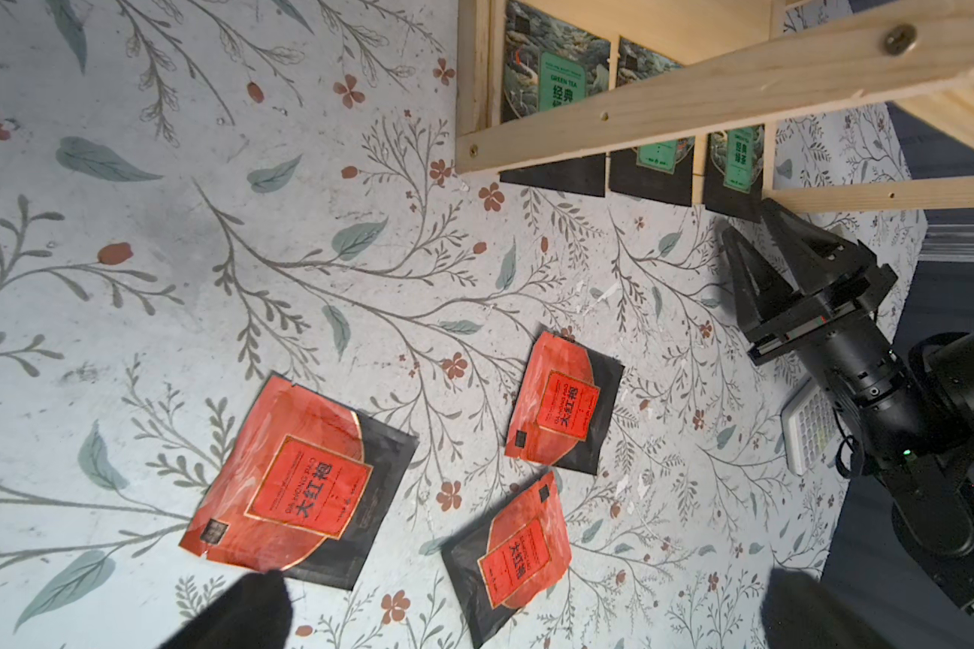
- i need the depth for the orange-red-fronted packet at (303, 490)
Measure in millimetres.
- Approximately 246 millimetres.
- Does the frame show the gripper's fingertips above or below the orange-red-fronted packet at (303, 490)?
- Below.
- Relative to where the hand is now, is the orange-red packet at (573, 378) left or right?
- Right.
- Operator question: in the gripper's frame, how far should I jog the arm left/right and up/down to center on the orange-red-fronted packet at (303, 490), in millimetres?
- Left: 105 millimetres / down: 97 millimetres.
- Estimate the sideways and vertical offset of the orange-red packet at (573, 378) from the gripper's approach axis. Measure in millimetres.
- Right: 37 millimetres / down: 108 millimetres.
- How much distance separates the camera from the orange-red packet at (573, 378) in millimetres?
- Approximately 348 millimetres.
